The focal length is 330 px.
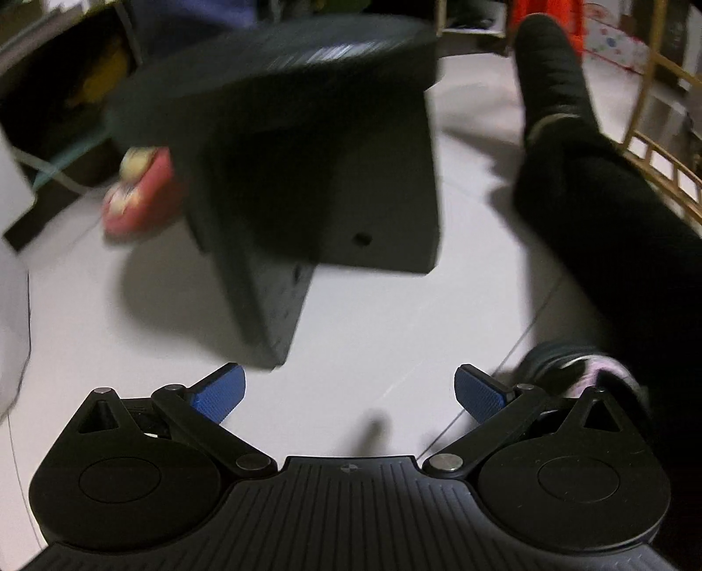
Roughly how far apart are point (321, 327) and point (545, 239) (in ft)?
0.780

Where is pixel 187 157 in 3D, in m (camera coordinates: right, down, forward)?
(-0.067, -0.053, 0.116)

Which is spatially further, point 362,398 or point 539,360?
point 362,398

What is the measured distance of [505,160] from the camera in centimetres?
39.8

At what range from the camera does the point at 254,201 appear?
0.160 m

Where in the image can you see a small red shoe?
[135, 193]

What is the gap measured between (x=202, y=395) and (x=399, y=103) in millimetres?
177

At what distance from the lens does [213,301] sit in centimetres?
27.6

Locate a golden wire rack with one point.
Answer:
(658, 162)

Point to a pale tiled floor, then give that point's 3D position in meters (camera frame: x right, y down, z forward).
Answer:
[373, 330], at (0.018, 0.032, 0.252)

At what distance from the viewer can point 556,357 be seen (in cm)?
16.2

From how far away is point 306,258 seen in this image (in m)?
0.258

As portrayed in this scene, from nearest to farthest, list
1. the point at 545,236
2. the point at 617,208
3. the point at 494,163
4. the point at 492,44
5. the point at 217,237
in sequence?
the point at 217,237
the point at 617,208
the point at 545,236
the point at 494,163
the point at 492,44

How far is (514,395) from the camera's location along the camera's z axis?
0.313 feet

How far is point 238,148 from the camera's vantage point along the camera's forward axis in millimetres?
135

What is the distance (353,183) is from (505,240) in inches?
6.83

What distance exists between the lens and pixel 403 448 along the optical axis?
0.639 ft

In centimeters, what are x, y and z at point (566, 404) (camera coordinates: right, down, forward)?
(6.8, 3.6, 8.2)

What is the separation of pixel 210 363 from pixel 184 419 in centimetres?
17.8
